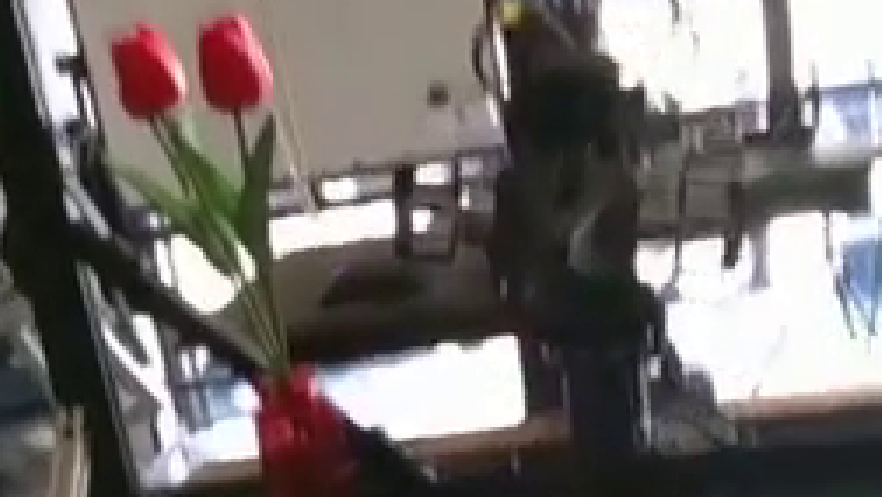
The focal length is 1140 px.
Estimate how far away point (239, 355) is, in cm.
77.3
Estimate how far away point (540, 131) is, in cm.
60.7
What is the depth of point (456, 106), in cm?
329.1
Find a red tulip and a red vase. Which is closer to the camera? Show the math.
Red tulip: pixel (236, 68), depth ≈ 56.2 cm
Red vase: pixel (306, 449), depth ≈ 67.6 cm
Depths: 56.2 < 67.6
Answer: red tulip
